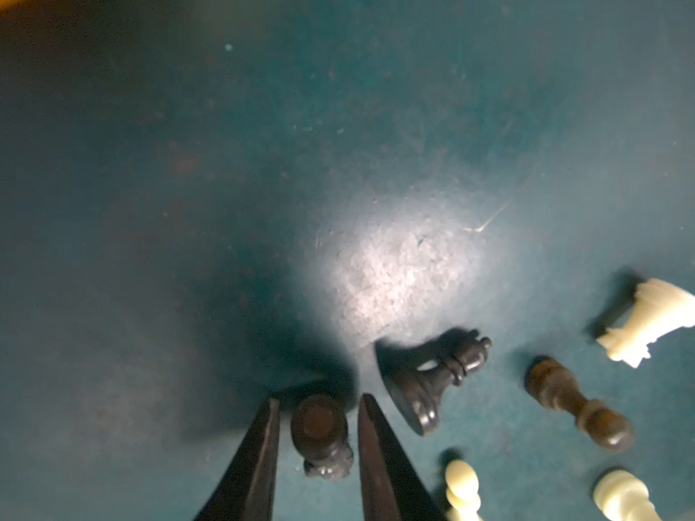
sideways and up-down gripper shift to the white pawn seen at <621, 492>	Right by 0.126 m, down by 0.050 m
sideways alignment to the brown pawn seen at <551, 386>	Right by 0.080 m
the brown pawn seen at <551, 386> vertical offset from gripper line, end-effector frame	Up by 0.005 m
